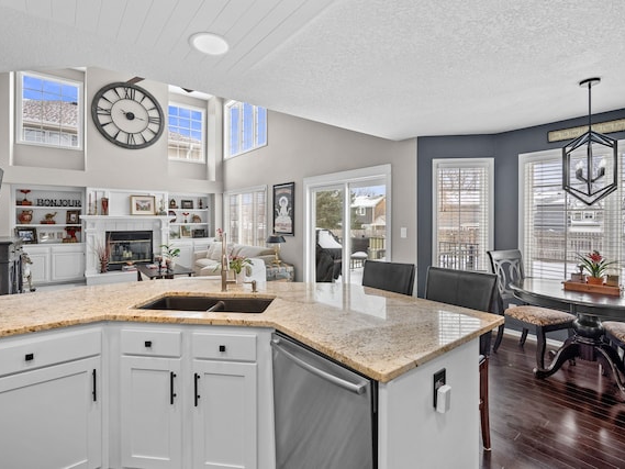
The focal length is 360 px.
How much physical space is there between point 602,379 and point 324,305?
9.03 ft

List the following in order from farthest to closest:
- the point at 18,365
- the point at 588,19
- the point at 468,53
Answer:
the point at 468,53 → the point at 588,19 → the point at 18,365

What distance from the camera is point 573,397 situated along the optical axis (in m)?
2.81

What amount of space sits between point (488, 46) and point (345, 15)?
97cm

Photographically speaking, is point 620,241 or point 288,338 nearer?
point 288,338

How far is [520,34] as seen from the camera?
2.09 m

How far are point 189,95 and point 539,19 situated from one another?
8.69m

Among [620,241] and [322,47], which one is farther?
[620,241]

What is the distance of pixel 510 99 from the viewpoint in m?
3.25

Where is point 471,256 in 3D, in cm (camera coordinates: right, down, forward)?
(203, 28, 463)

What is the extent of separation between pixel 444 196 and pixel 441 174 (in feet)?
0.93

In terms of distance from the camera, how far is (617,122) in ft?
11.9

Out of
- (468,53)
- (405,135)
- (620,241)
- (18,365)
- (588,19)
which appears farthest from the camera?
(405,135)

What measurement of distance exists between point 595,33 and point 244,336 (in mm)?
2589

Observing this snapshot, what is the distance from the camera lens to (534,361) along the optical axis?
352cm

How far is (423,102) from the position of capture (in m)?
3.29

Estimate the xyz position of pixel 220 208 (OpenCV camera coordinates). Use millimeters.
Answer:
(-2352, -672, 9042)

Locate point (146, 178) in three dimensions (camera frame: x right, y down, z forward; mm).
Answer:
(-3703, -1250, 7881)

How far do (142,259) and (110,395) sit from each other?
672 centimetres

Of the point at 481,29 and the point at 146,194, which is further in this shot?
the point at 146,194

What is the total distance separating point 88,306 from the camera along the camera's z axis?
197 centimetres

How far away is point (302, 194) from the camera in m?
6.25

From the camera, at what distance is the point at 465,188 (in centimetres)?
461
